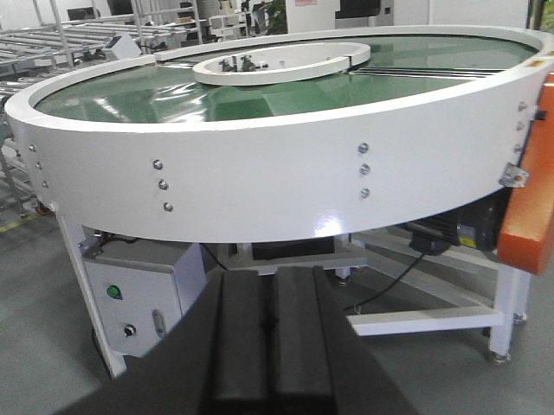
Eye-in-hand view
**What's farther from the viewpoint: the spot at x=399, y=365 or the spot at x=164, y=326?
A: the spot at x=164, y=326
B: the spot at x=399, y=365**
B: the spot at x=399, y=365

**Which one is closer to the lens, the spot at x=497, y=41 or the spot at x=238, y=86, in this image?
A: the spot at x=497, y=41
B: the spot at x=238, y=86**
B: the spot at x=238, y=86

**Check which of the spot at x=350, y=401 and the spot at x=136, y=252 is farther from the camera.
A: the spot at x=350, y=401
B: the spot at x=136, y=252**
B: the spot at x=136, y=252

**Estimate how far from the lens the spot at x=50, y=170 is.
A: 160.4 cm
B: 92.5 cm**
B: 92.5 cm

